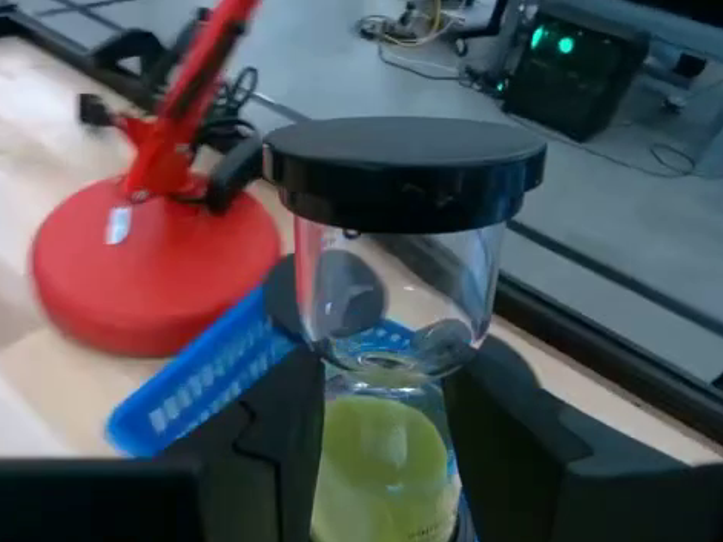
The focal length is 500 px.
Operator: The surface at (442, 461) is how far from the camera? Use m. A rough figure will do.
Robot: 0.10 metres
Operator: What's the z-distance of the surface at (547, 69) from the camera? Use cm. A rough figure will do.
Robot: 267 centimetres
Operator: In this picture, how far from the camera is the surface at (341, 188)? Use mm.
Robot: 69 millimetres
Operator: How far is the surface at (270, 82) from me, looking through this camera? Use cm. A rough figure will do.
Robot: 253 centimetres
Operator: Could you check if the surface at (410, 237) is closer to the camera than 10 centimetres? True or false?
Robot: True
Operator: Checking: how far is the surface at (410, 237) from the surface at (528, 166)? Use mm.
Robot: 20 millimetres
